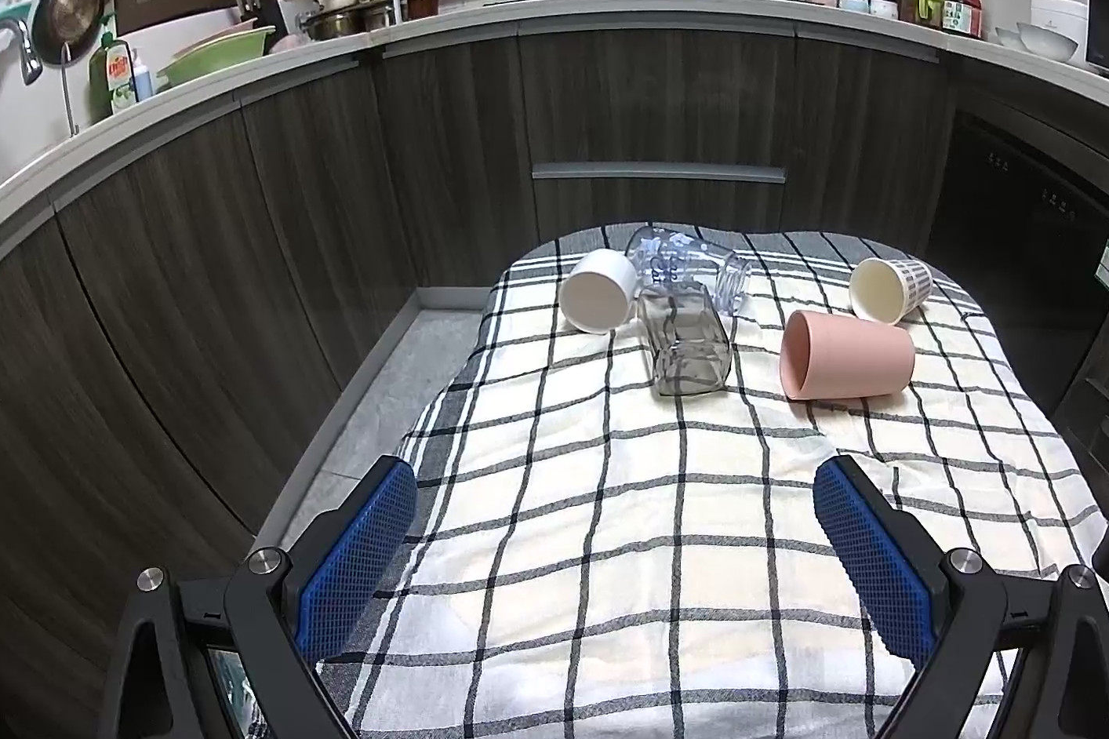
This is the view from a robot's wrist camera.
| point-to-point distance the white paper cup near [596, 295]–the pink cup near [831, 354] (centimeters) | 22 |
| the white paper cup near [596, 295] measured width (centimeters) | 7 |
